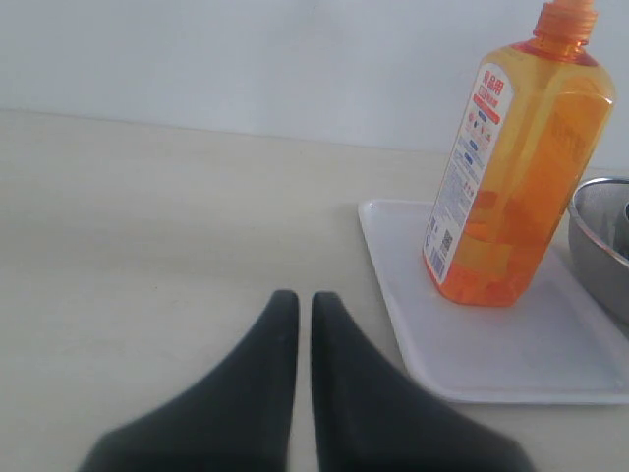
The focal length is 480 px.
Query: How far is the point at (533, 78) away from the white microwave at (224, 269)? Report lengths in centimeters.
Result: not in frame
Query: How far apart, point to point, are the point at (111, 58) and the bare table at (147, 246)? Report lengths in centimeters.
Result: 31
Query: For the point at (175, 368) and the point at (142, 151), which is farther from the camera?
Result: point at (142, 151)
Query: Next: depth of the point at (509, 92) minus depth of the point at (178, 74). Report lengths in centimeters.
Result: -29
